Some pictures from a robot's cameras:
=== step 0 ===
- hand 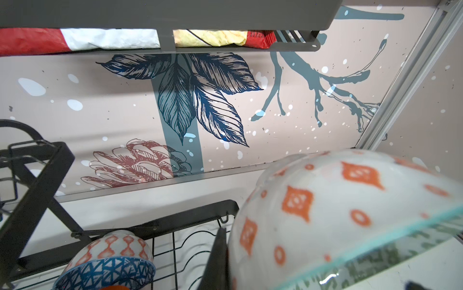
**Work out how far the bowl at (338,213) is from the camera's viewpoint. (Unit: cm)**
5.2

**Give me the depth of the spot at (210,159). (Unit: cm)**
47.9

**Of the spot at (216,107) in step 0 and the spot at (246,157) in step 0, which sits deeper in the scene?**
spot at (246,157) in step 0

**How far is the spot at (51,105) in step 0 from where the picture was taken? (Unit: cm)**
31.5

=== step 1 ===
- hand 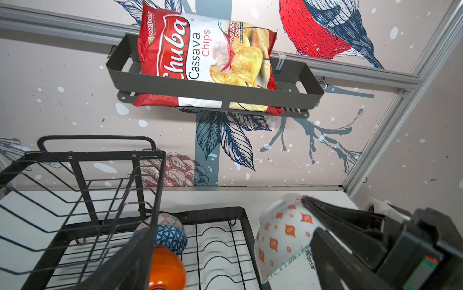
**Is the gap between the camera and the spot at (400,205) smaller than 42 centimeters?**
nope

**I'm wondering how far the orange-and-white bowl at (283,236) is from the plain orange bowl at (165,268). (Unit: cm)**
24.2

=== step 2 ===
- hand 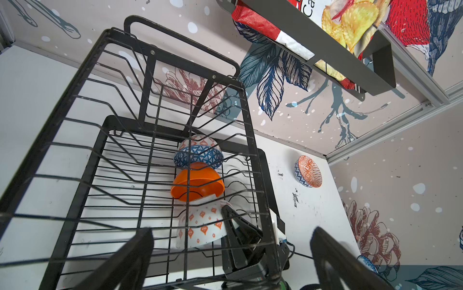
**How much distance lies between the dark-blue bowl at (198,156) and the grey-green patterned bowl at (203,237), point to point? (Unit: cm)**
15.7

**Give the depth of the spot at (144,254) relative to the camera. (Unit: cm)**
8.6

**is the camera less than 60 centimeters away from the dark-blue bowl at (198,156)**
yep

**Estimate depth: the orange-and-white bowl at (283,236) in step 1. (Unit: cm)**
16.8

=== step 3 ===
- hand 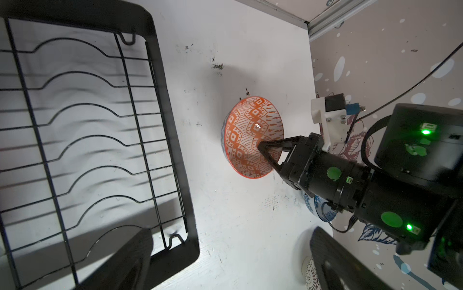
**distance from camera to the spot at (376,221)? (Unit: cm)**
16.8

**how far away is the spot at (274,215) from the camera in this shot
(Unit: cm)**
36.9

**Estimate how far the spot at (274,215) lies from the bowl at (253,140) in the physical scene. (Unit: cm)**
18.8

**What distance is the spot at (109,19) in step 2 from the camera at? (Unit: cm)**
37.8

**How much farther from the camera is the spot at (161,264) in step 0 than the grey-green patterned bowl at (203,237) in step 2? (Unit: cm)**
4.0

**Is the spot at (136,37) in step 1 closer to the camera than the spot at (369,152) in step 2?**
yep

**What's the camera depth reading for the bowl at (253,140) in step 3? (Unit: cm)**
28.8

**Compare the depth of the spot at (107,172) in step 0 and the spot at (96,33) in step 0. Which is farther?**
spot at (107,172) in step 0

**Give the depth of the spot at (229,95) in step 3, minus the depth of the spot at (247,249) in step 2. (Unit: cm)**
10.1

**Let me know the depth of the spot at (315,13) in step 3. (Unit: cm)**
49.3

